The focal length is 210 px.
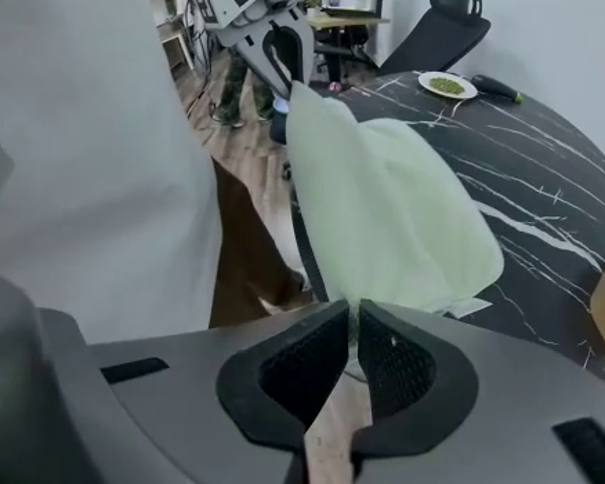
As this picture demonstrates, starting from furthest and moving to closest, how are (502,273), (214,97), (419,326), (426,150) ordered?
1. (214,97)
2. (426,150)
3. (502,273)
4. (419,326)

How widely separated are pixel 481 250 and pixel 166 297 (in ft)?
1.01

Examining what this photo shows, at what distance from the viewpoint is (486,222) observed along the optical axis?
7.82 inches

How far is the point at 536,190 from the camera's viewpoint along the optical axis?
0.19 metres

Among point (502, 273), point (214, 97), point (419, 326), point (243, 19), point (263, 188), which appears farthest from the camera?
point (214, 97)

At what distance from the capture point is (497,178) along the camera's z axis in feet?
0.71

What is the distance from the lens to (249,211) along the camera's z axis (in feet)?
1.32

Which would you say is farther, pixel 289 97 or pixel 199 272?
pixel 289 97

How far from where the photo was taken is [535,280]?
154mm

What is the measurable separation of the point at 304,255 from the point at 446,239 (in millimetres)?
164

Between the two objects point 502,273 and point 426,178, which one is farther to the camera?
point 426,178

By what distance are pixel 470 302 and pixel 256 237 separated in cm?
39.2

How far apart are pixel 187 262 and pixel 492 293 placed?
300mm

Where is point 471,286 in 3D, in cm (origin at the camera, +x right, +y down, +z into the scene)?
(17.3, 5.5, 17.6)

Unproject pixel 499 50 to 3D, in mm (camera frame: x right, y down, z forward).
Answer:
(811, -803, 390)

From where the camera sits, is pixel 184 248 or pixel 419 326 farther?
pixel 184 248

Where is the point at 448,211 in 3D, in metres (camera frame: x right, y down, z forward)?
(0.176, -0.032, 0.212)

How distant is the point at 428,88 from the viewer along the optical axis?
1.093 feet

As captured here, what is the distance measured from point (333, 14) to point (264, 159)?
1133 mm

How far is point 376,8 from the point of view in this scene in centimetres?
70.6

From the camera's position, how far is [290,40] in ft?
0.63

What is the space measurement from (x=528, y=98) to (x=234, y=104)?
77.05 inches

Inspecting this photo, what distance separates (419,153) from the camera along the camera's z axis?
0.26 meters
